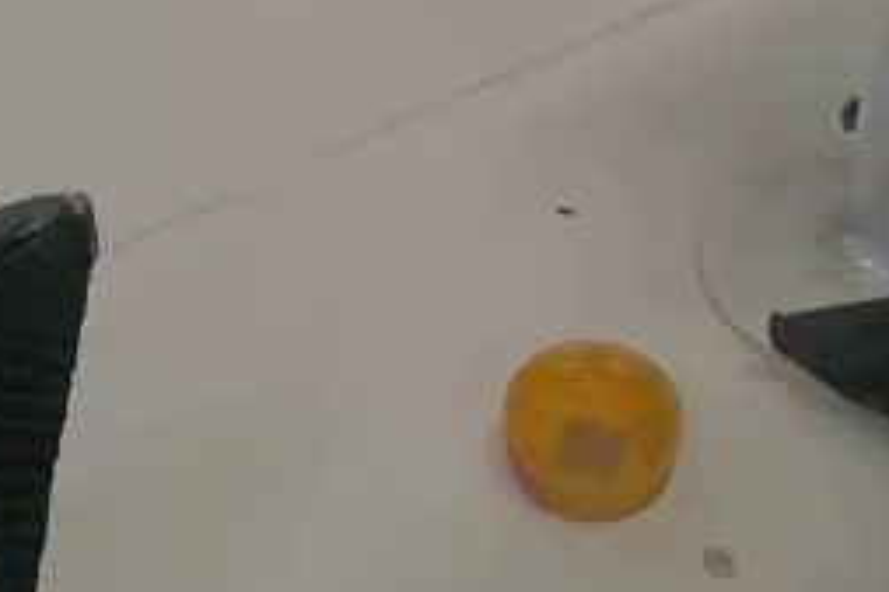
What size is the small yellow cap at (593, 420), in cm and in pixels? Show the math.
Real span: about 2.9 cm
Endpoints: (593, 341), (593, 520)
Apparent span = 520 - 341 = 179 px
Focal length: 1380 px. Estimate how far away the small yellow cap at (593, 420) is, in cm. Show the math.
Distance from the camera = focal length * real span / apparent span = 1380 * 2.9 / 179 = 22.4 cm
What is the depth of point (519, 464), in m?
0.22
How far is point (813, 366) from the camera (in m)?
0.24
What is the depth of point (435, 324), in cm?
25.4
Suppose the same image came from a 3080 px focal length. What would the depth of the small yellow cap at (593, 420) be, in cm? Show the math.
Distance from the camera = focal length * real span / apparent span = 3080 * 2.9 / 179 = 49.9 cm
